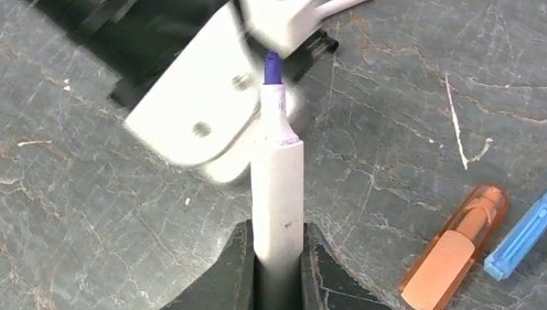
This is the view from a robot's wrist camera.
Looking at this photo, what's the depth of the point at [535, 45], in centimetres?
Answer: Somewhere near 30.8 centimetres.
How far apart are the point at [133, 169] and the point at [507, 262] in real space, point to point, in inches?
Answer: Looks like 10.2 inches.
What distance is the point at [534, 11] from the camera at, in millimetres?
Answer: 318 millimetres from the camera.
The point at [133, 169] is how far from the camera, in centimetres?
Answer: 36.0 centimetres or so.
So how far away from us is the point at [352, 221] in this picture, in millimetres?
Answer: 299 millimetres.
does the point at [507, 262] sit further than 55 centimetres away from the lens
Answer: No.
